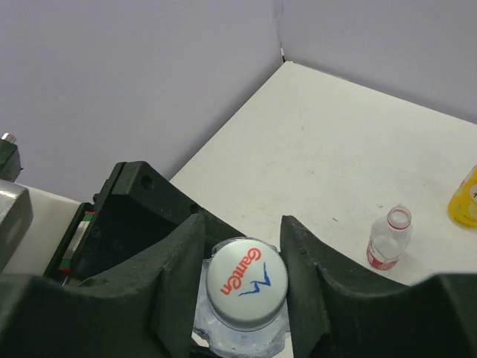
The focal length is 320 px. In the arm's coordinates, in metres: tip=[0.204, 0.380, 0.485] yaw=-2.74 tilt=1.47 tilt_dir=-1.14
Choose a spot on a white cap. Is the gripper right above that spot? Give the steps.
White cap: pixel (246, 276)
Where the gripper would land: (319, 345)
Gap right in the image ~ 0.005 m, after correcting for the viewing angle (in raw pixels, the point is left of the landing spot)
Gap up in the image ~ -0.031 m, after correcting for the viewing angle (in raw pixels, the point is above the landing spot)
Image right, in the arm's axes = (cos(yaw), sin(yaw)) = (cos(-2.74), sin(-2.74)) = (-0.920, -0.391)
Image up, in the arm's axes = (-sin(yaw), cos(yaw)) = (0.391, -0.920)
Move = gap right * image right + gap up * image up = 0.005 * (-0.920, -0.391) + (-0.031) * (0.391, -0.920) = (-0.017, 0.027) m
New position = tip + move = (0.204, 0.380) + (-0.017, 0.027) = (0.187, 0.407) m
Distance to move = sqrt((-0.017)**2 + 0.027**2) = 0.032 m
Lined up (within 0.02 m)? 0.032 >= 0.02, so no
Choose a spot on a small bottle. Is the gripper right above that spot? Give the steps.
Small bottle: pixel (390, 230)
Where the gripper would land: (319, 345)
Gap right in the image ~ 0.128 m
Gap up in the image ~ 0.130 m
Image right, in the arm's axes = (cos(yaw), sin(yaw)) = (cos(-2.74), sin(-2.74)) = (-0.920, -0.391)
Image up, in the arm's axes = (-sin(yaw), cos(yaw)) = (0.391, -0.920)
Move = gap right * image right + gap up * image up = 0.128 * (-0.920, -0.391) + 0.130 * (0.391, -0.920) = (-0.067, -0.170) m
New position = tip + move = (0.204, 0.380) + (-0.067, -0.170) = (0.137, 0.210) m
Distance to move = sqrt((-0.067)**2 + (-0.170)**2) = 0.183 m
Lined up (within 0.02 m)? 0.183 >= 0.02, so no
